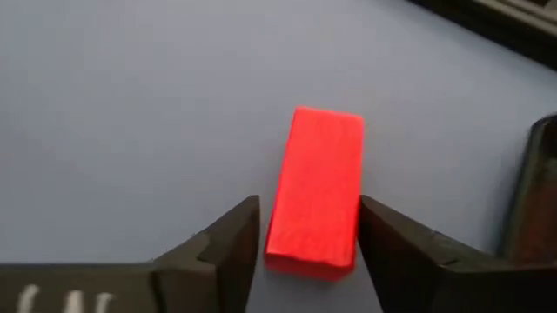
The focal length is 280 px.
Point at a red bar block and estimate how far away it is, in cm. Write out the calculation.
Position in the image: (315, 187)
Endpoints: (307, 276), (330, 110)
Span in the image = sqrt((330 - 307)^2 + (276 - 110)^2) = 168 px
Physical span: about 6.3 cm
Distance = focal length * physical span / span in the image = 280 * 6.3 / 168 = 10.5 cm
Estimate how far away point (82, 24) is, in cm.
19.3
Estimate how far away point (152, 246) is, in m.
0.12
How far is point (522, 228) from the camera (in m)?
0.12
